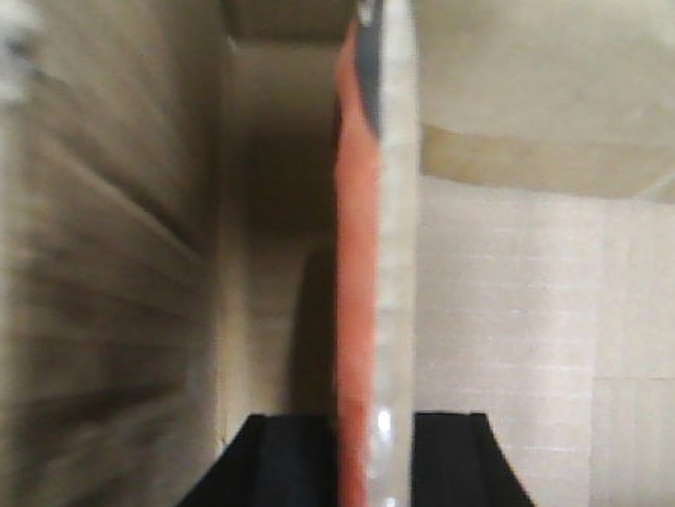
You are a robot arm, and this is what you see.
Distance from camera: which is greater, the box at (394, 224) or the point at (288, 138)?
point at (288, 138)

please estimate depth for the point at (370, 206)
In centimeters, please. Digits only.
8.5

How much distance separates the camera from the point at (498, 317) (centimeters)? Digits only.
27.0

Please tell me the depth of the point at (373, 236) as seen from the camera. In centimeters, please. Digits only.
8.3

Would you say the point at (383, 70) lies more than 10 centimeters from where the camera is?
No.

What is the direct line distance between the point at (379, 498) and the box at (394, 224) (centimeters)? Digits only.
2.8

